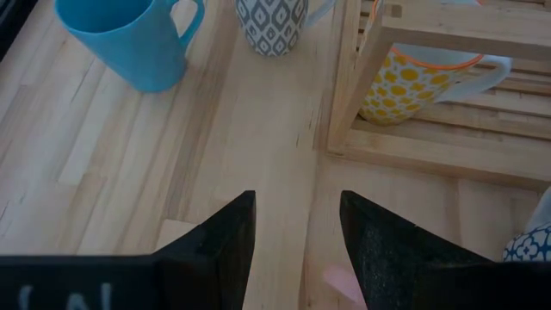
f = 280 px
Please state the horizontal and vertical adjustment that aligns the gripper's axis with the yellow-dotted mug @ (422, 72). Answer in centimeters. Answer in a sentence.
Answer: To line the gripper up with the yellow-dotted mug @ (422, 72) in its own frame, it should move 8.8 centimeters to the right and 4.5 centimeters up.
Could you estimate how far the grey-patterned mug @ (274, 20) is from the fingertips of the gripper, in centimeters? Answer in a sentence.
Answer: The gap is 22.5 centimeters.
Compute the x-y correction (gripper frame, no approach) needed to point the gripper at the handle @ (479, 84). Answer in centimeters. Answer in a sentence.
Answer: To line the gripper up with the handle @ (479, 84) in its own frame, it should move 14.5 centimeters to the right and 3.6 centimeters up.
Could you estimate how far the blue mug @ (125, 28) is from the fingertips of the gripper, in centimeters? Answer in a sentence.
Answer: The gap is 21.4 centimeters.
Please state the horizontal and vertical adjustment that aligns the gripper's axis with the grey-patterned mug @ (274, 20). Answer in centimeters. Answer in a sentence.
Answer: It's 1.4 centimeters to the left and 8.9 centimeters up in the gripper's frame.
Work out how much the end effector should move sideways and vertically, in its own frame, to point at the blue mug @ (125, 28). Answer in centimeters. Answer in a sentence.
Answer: The sideways and vertical offset from the gripper's axis to the blue mug @ (125, 28) is 13.4 centimeters to the left and 7.7 centimeters up.
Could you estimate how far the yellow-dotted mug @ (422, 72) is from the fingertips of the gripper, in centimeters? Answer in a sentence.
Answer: The gap is 14.1 centimeters.
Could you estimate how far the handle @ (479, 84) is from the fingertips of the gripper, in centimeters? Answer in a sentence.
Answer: The gap is 19.4 centimeters.
